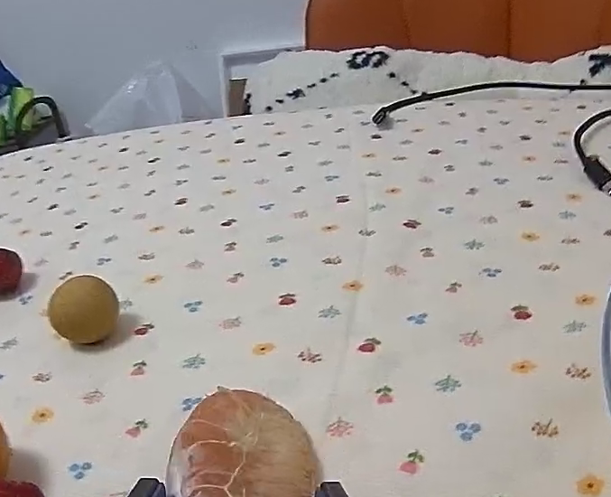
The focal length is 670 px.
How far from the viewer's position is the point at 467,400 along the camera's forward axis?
19.3cm

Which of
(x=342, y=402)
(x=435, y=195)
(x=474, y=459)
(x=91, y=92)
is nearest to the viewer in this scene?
(x=474, y=459)

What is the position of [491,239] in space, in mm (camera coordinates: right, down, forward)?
(77, -5, 274)

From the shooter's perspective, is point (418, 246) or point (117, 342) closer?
point (117, 342)

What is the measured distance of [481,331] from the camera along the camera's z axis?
0.725 feet

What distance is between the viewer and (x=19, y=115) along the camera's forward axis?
64.50 inches

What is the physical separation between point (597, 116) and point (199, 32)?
143.5 centimetres

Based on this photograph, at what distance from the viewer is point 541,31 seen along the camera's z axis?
738 mm

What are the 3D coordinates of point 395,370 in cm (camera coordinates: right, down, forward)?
(2.9, 3.8, 21.0)

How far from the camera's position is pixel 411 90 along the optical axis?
0.71 meters

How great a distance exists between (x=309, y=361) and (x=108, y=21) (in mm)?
1665

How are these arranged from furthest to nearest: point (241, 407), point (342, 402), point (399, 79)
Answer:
1. point (399, 79)
2. point (342, 402)
3. point (241, 407)

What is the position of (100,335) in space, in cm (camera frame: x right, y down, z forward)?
(-7.7, 3.2, 24.4)

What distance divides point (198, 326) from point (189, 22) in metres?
1.54

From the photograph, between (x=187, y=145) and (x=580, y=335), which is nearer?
(x=580, y=335)

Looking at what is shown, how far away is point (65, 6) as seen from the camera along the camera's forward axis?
165.5 cm

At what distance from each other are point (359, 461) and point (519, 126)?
0.27 m

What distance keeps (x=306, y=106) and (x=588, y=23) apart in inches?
13.37

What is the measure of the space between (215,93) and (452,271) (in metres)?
1.51

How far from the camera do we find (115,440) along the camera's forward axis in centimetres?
19.8

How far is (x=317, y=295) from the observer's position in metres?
0.25

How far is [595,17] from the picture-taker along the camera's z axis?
683mm
